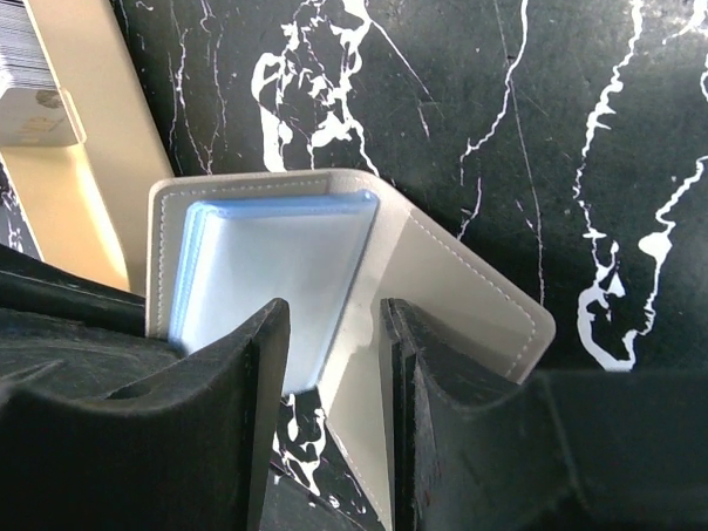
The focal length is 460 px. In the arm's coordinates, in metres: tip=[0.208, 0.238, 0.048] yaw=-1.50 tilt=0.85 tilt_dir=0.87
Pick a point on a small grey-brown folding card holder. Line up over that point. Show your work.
Small grey-brown folding card holder: at (329, 240)
Where the gripper would land: (366, 289)
Offset right in the image ≈ -0.006 m
Offset up in the image ≈ 0.019 m
Image right, in the arm's axes = (cos(yaw), sin(yaw)) = (cos(-1.50), sin(-1.50)) = (0.071, -0.997)
Image up, in the arm's axes = (-sin(yaw), cos(yaw)) = (0.997, 0.071)
Move = offset right × image right + offset up × image up = -0.006 × (0.071, -0.997) + 0.019 × (0.997, 0.071) = (0.019, 0.007) m
Target = tip + move = (0.208, 0.238) + (0.019, 0.007) = (0.227, 0.245) m
Length of the move = √(0.019² + 0.007²) = 0.02025 m
Lined up to begin with (within 0.02 m)? 0.02025 ≥ 0.02, so no
